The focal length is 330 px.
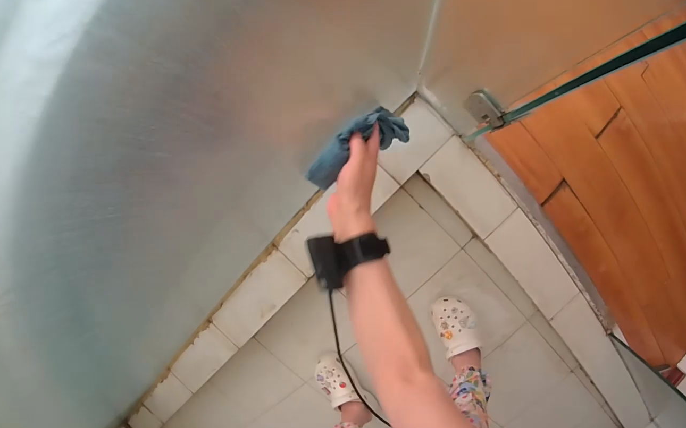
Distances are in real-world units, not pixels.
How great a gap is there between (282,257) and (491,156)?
1.712 ft

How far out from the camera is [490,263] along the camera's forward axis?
73.6 centimetres

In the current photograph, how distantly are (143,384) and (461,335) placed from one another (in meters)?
0.986

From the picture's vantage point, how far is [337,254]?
406 mm

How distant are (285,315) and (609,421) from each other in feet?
4.118

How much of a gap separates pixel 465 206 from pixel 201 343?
2.560 feet

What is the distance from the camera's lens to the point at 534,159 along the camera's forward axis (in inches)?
28.75

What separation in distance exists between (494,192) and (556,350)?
0.524 metres

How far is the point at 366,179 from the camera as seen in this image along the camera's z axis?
42.6cm

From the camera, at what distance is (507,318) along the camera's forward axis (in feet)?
2.481

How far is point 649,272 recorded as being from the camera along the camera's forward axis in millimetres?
699

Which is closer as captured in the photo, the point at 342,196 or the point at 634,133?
the point at 342,196

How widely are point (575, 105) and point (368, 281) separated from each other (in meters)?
0.758

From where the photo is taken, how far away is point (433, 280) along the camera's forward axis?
777 millimetres

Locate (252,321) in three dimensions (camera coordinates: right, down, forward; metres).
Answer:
(-0.232, 0.271, 0.781)

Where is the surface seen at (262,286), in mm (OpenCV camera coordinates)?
(-198, 176, 766)

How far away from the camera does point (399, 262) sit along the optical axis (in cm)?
77.6

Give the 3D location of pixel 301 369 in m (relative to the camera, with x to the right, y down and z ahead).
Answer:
(-0.125, 0.446, 0.861)

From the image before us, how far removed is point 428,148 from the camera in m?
0.667
